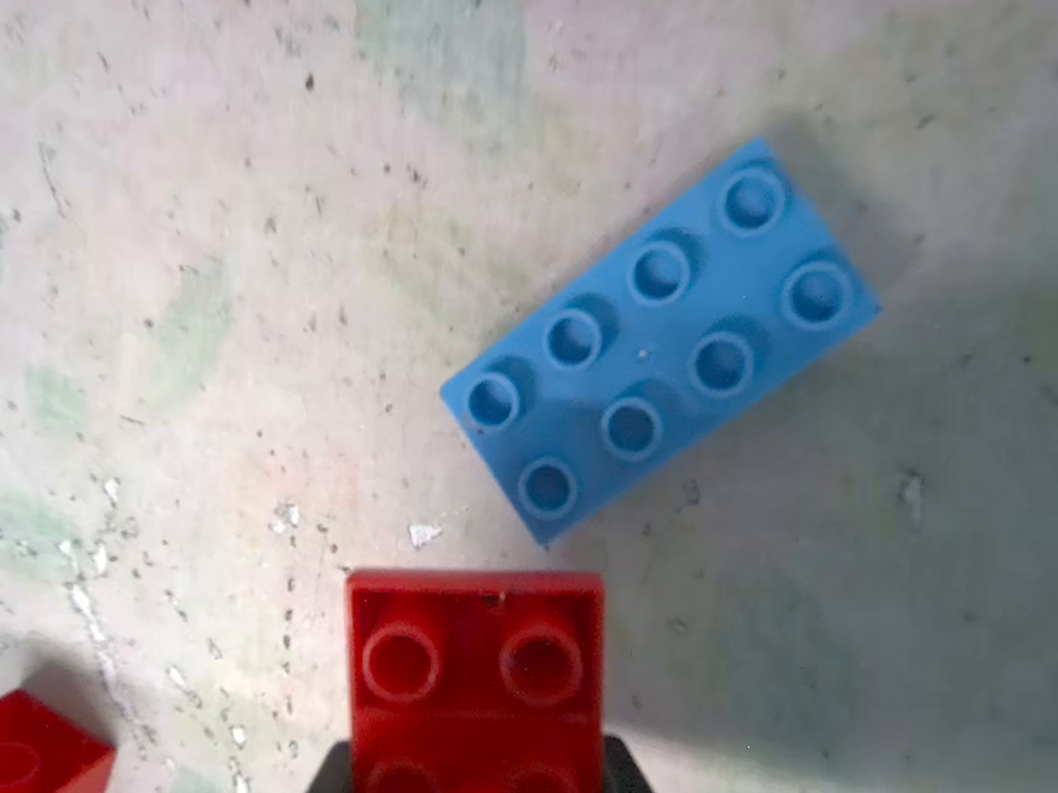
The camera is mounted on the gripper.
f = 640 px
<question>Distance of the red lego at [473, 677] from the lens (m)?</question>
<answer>0.075</answer>
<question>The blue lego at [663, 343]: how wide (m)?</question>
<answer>0.031</answer>
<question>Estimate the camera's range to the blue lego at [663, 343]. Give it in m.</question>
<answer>0.103</answer>
